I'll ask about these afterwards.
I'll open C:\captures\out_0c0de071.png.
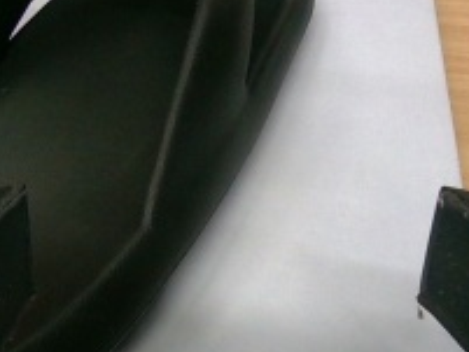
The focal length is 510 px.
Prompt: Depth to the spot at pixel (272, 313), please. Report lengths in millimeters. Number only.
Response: 139

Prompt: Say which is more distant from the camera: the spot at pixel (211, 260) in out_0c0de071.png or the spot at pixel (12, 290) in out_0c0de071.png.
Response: spot at pixel (211, 260) in out_0c0de071.png

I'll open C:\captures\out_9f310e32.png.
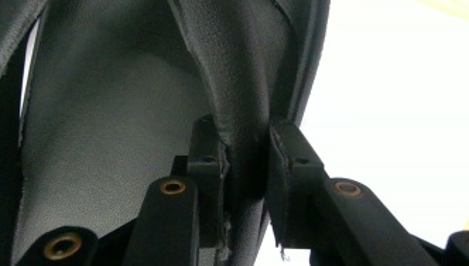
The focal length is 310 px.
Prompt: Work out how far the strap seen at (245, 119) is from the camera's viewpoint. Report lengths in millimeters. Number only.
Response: 85

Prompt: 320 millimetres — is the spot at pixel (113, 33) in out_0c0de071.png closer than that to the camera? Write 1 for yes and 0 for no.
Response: 1

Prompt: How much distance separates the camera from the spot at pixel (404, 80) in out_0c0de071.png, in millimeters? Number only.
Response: 223

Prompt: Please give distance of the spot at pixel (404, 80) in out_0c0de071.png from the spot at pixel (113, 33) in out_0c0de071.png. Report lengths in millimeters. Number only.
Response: 123

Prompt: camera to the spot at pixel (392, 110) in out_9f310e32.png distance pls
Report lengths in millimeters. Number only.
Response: 321

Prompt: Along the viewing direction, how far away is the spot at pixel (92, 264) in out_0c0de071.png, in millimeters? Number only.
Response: 120

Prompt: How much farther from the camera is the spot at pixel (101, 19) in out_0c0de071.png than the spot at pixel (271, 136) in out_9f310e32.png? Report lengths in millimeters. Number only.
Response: 125

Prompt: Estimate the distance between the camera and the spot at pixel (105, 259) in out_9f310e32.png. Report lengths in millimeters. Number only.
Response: 59

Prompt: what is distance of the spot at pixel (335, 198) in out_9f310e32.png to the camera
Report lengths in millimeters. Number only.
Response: 70

